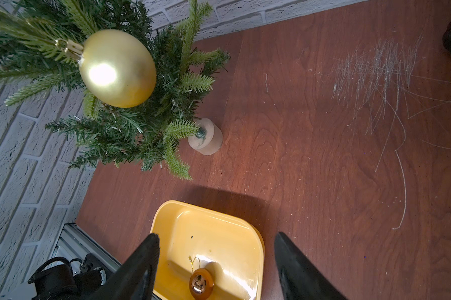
> What's the distance between the gripper's fingertips and the matt bauble at <116, 69>?
(A) 0.133 m (B) 0.062 m
(A) 0.133 m
> From fingertips to the amber bauble at <201, 283>, what's the distance?
(A) 0.144 m (B) 0.293 m
(B) 0.293 m
